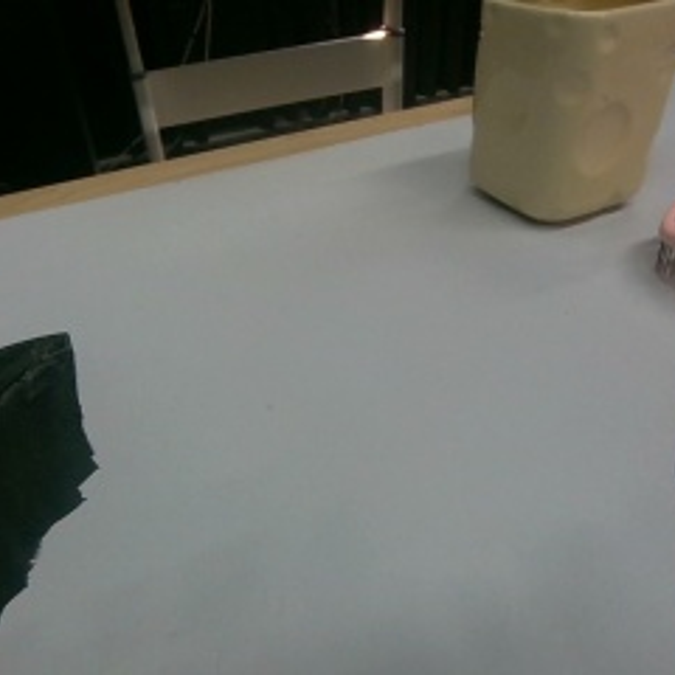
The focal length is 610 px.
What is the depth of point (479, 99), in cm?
34.9
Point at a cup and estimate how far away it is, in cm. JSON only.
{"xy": [577, 57], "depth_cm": 28.8}
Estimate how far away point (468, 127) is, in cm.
48.4
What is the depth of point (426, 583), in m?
0.181
